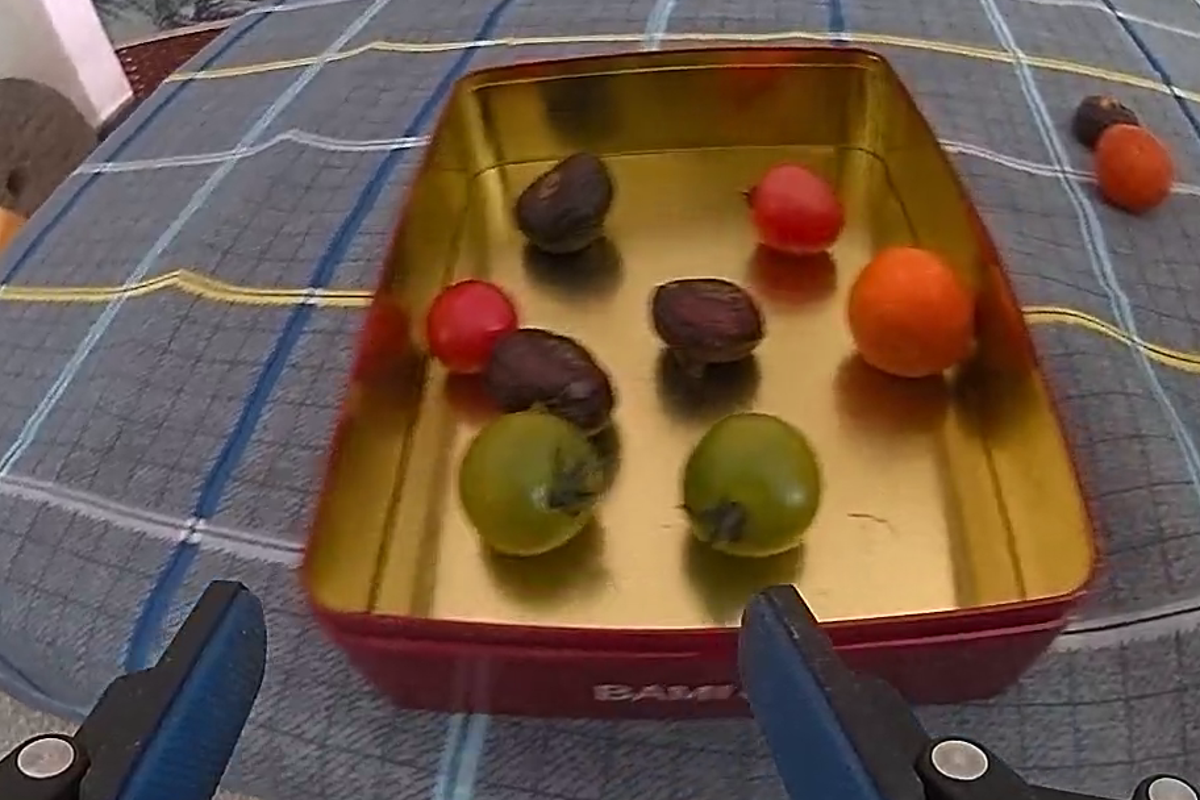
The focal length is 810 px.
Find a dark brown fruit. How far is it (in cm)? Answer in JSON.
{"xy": [534, 370], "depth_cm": 22.0}
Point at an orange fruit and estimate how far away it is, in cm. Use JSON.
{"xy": [907, 304], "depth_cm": 20.9}
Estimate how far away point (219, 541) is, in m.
0.241
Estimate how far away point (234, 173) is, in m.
0.396
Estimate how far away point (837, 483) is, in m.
0.213
